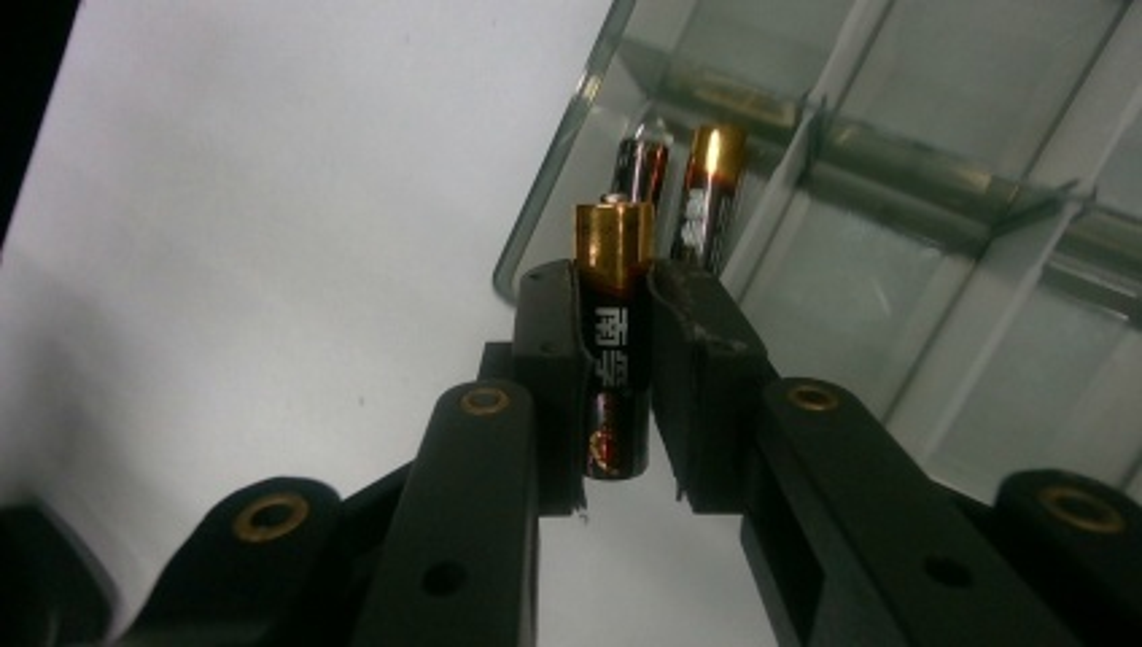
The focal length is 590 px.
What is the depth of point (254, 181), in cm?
22.0
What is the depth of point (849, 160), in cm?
14.0
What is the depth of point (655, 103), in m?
0.16
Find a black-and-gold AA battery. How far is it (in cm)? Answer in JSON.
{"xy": [715, 163], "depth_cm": 14.6}
